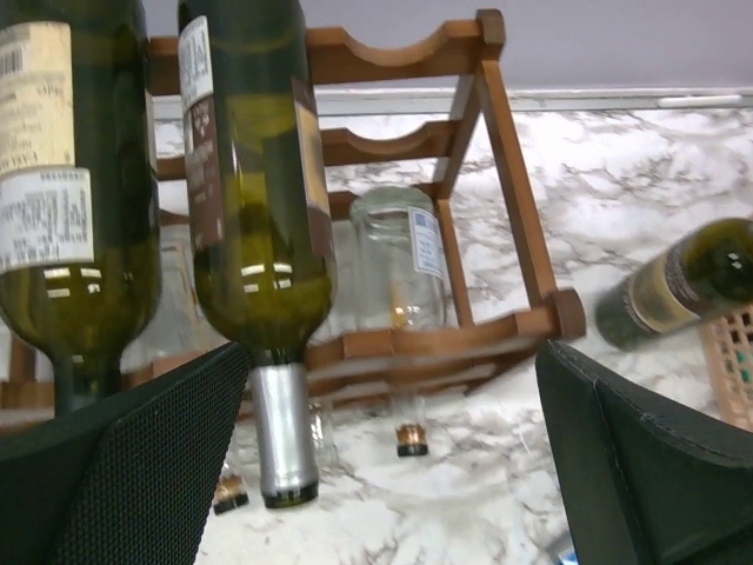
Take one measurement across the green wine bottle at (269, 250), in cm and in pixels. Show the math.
True span ≈ 6.8 cm
Edges: (194, 257), (331, 246)
Span in the image = sqrt((331 - 194)^2 + (257 - 246)^2) = 137 px
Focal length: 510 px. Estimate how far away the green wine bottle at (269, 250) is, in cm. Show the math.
Depth = focal length * true span / span in the image = 510 * 6.8 / 137 = 25.3 cm
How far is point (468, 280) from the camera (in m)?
0.569
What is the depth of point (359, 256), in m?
0.506
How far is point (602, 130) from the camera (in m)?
0.656
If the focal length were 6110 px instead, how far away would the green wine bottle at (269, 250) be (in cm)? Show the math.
Depth = focal length * true span / span in the image = 6110 * 6.8 / 137 = 303.3 cm
